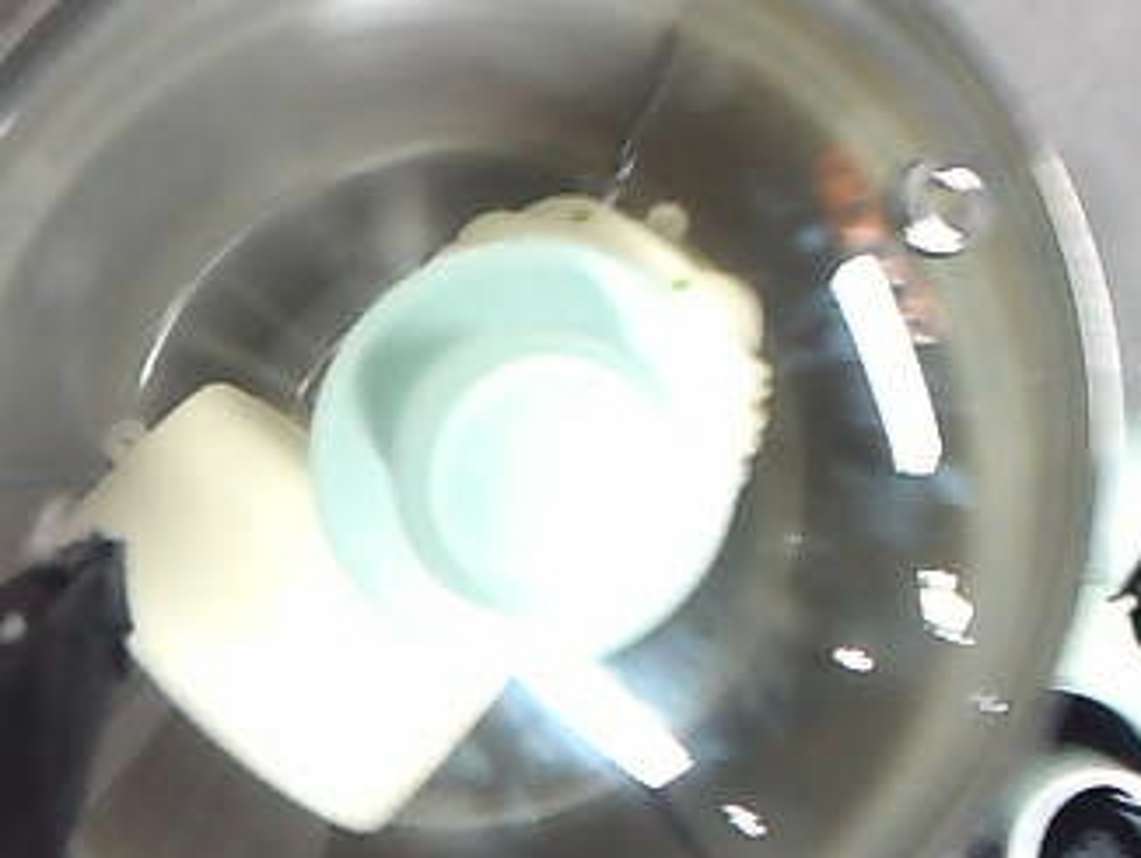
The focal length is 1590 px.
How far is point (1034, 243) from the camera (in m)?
0.218
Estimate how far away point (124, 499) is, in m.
0.215
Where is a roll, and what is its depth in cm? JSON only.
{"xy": [250, 604], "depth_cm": 20.9}
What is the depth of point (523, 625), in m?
0.166
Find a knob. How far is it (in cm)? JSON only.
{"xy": [547, 443], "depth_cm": 16.2}
